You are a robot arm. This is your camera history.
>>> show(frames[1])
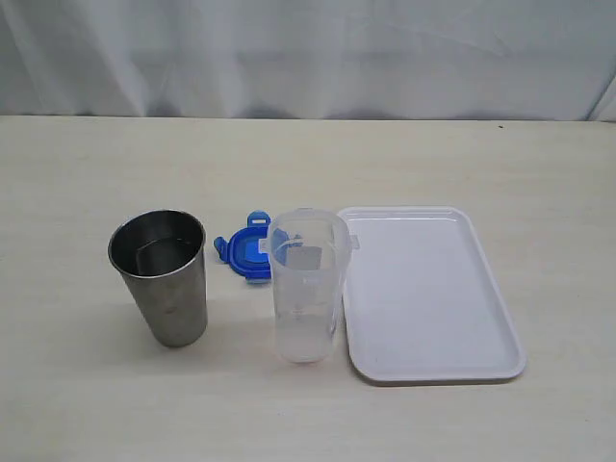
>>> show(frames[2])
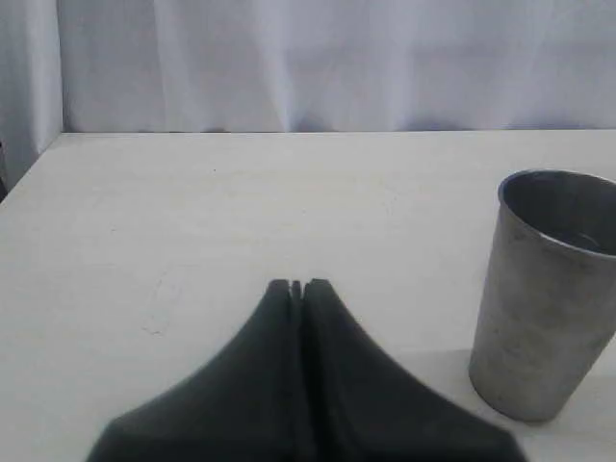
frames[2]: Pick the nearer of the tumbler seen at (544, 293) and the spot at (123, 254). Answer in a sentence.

Between the tumbler seen at (544, 293) and the spot at (123, 254), the lens is nearest to the tumbler seen at (544, 293).

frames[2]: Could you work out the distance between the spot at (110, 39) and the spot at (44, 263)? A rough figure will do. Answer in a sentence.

distance from the spot at (110, 39) to the spot at (44, 263) is roughly 32 centimeters

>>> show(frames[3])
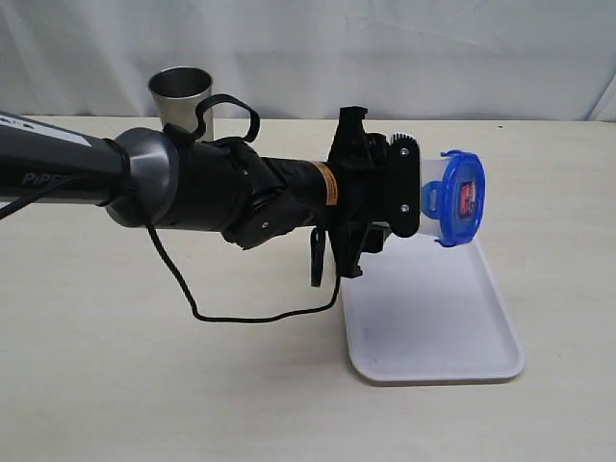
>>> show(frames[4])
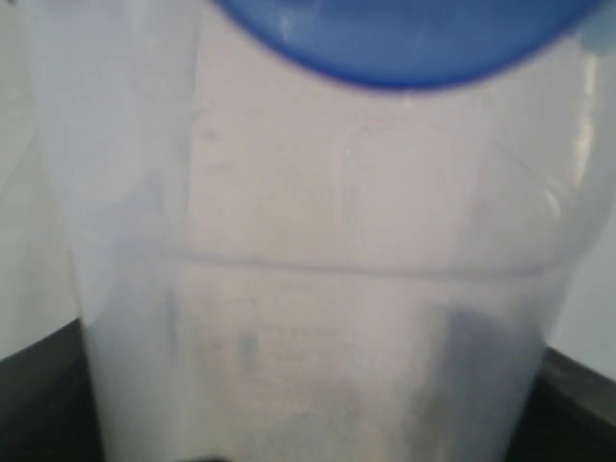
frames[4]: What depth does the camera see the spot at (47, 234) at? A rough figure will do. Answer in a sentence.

The distance from the camera to the spot at (47, 234) is 43 centimeters.

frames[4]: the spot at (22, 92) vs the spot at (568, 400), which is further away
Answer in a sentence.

Seen from the camera, of the spot at (22, 92) and the spot at (568, 400) the further one is the spot at (22, 92).

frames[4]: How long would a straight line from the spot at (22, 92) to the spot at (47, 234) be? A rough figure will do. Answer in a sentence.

Between the spot at (22, 92) and the spot at (47, 234), the distance is 13 centimeters.

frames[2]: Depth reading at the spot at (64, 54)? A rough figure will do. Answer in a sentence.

The spot at (64, 54) is at a depth of 61 centimeters.

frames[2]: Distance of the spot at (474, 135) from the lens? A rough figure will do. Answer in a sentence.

Seen from the camera, the spot at (474, 135) lies at a depth of 68 centimeters.

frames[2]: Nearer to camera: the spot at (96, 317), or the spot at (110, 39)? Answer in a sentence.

Between the spot at (110, 39) and the spot at (96, 317), the nearer to the camera turns out to be the spot at (96, 317).

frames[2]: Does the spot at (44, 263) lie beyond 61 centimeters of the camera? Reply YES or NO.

NO

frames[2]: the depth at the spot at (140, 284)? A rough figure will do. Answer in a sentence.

Looking through the camera, the spot at (140, 284) is about 40 centimeters away.

